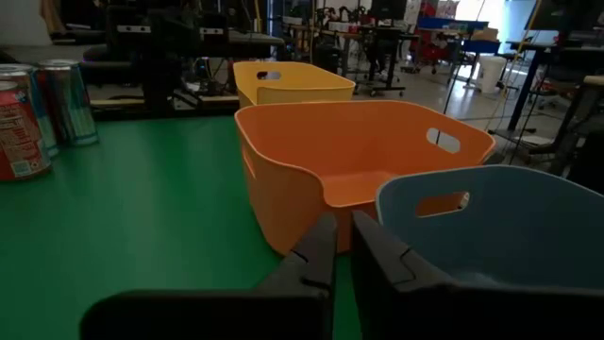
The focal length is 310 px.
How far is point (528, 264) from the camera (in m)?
0.270
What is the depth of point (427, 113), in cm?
41.6
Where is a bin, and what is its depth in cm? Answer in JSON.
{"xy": [326, 149], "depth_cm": 44.2}
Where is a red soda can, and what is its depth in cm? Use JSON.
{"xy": [24, 156], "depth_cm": 40.0}
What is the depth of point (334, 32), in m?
3.759
